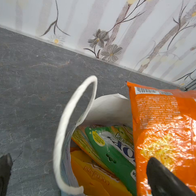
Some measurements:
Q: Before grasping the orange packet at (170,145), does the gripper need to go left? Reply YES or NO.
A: NO
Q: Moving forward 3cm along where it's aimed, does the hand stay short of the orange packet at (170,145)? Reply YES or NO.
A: YES
